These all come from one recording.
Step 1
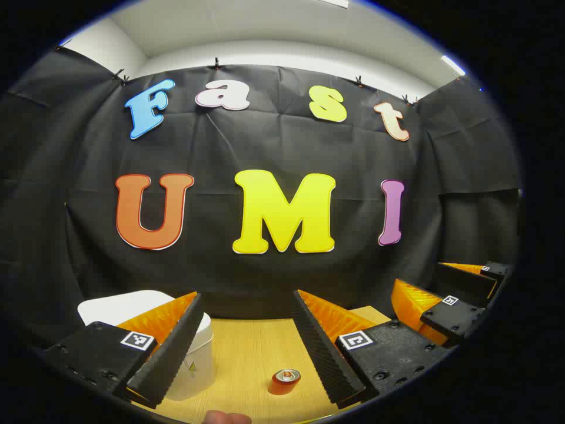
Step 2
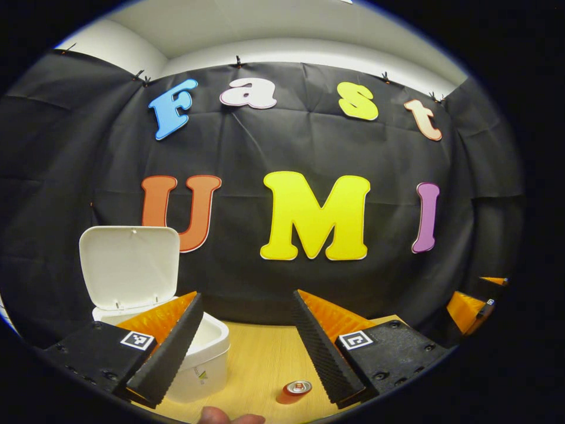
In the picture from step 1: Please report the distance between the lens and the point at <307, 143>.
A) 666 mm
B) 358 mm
A
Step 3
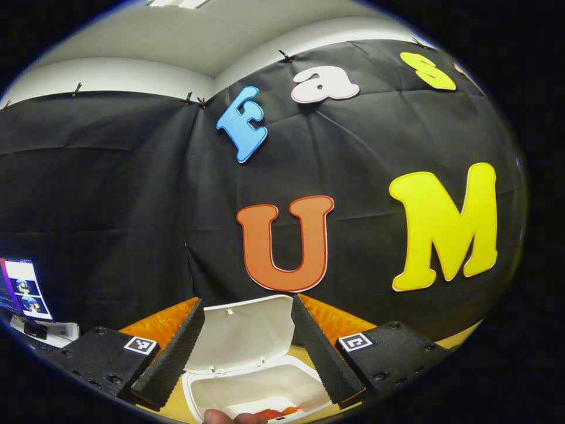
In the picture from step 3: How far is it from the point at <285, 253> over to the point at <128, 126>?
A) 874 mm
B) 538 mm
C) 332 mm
A
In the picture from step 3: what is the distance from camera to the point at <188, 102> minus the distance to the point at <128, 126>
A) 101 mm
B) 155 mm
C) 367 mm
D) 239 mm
D
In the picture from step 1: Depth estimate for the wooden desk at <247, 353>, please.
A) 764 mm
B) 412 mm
B
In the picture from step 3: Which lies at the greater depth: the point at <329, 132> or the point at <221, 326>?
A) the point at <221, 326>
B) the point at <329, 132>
B
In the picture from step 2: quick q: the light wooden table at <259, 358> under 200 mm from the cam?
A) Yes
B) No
B
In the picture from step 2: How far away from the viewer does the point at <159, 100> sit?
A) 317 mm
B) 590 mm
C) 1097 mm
B
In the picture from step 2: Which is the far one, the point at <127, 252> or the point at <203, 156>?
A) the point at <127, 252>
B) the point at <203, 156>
B
